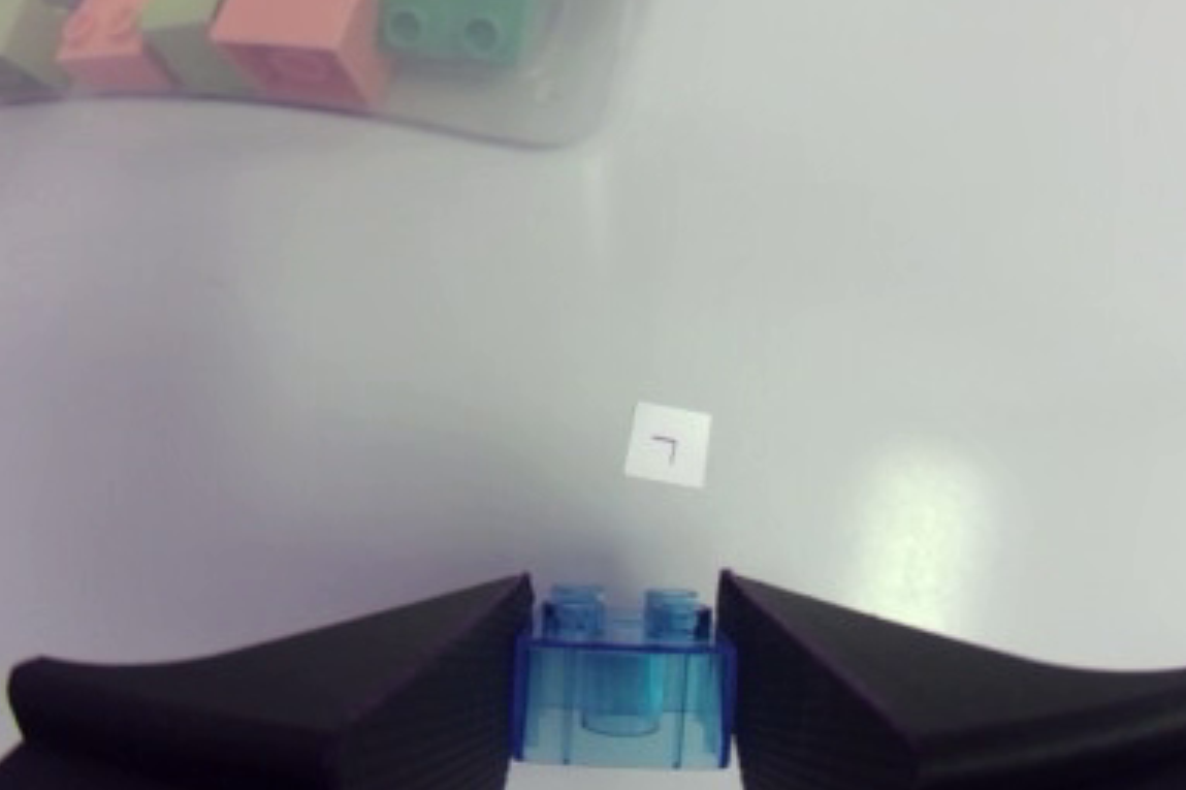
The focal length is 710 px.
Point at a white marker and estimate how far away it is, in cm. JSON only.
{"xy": [664, 444], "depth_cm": 14.1}
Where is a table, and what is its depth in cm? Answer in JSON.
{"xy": [1069, 351], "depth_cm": 15.3}
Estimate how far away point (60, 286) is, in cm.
13.0
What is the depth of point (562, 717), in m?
0.088
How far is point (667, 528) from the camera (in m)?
0.139
